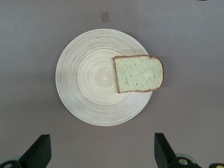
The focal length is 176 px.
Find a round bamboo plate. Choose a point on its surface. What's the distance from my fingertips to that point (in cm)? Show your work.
Where the fingertips would meet: pixel (103, 137), depth ≈ 16.4 cm
Round bamboo plate: pixel (90, 78), depth ≈ 56.1 cm
Forward = object depth − fingertip depth = 56.1 − 16.4 = 39.7 cm
Right of the fingertips ≈ -6.6 cm
Down from the fingertips ≈ -3.9 cm
Total distance = √(forward² + right² + down²) = √(39.7² + (-6.6)² + (-3.9)²) = 40.4 cm
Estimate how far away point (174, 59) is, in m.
0.561
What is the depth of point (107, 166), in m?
0.621
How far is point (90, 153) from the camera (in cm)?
61.4
